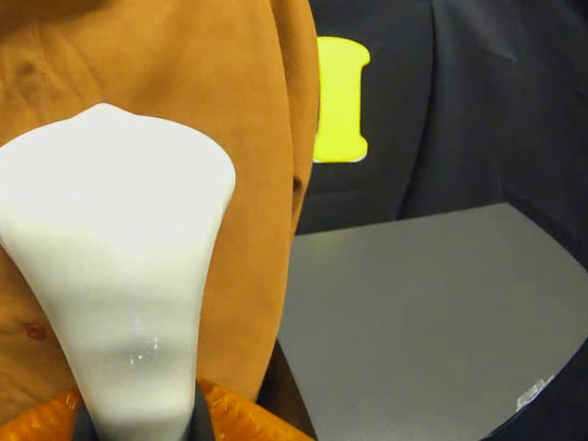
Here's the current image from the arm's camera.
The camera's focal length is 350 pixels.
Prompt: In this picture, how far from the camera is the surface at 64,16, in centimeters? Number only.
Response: 11.1

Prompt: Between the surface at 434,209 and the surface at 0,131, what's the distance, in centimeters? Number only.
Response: 113.1

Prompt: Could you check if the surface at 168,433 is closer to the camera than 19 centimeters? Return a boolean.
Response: true

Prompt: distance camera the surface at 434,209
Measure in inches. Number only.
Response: 42.5

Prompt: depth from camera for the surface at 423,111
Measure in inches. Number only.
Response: 37.9

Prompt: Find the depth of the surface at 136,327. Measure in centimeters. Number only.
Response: 9.5

